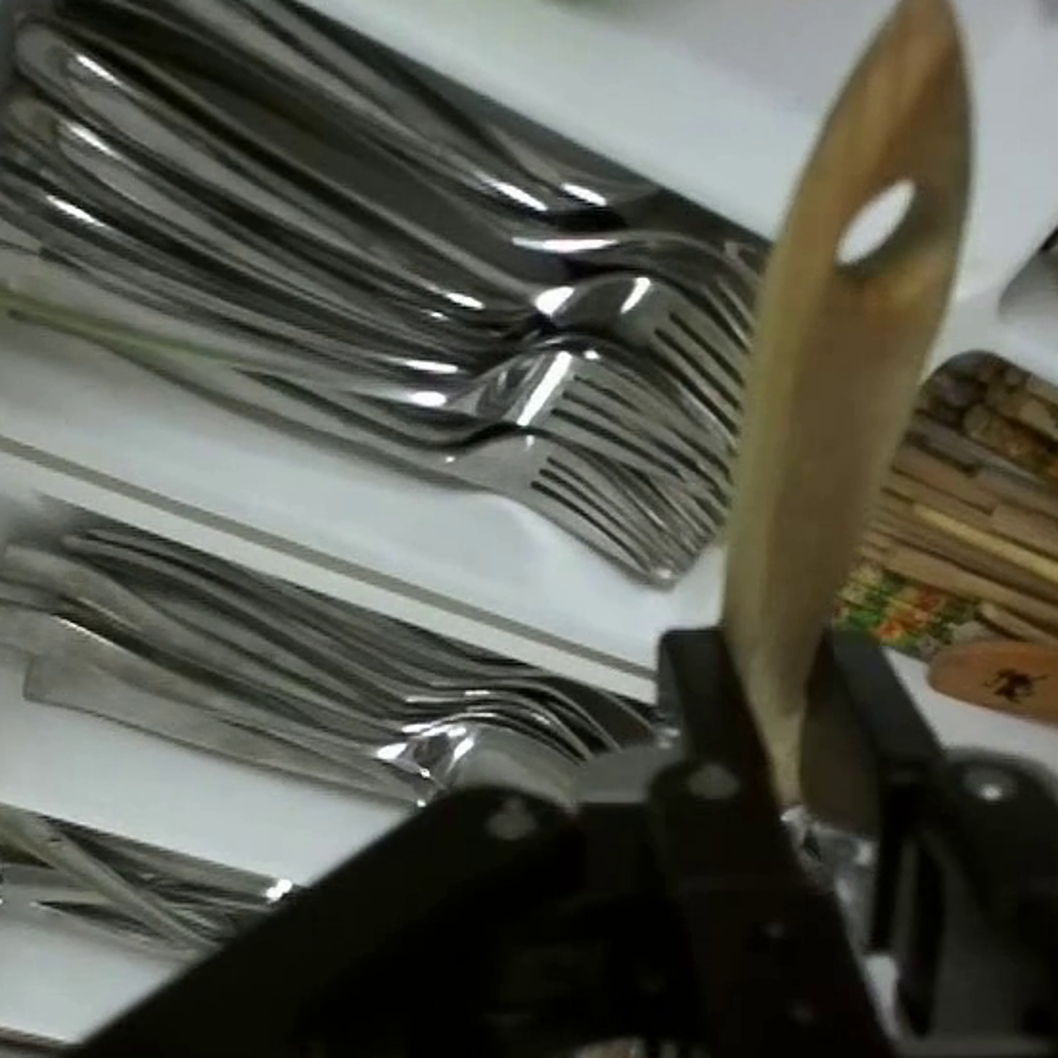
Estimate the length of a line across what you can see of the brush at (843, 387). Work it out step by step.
Physical size: about 1.9 cm
Endpoints: (749, 359), (913, 408)
Size in pixels = sqrt((913 - 749)^2 + (408 - 359)^2) = 171 px
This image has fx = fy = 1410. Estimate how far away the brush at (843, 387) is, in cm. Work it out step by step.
Distance from the camera = focal length * physical size / size in pixels = 1410 * 1.9 / 171 = 15.7 cm
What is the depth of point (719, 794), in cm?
12.5
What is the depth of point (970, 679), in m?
0.433
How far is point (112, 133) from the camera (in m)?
0.308
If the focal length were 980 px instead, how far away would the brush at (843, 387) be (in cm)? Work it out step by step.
Distance from the camera = focal length * physical size / size in pixels = 980 * 1.9 / 171 = 10.9 cm
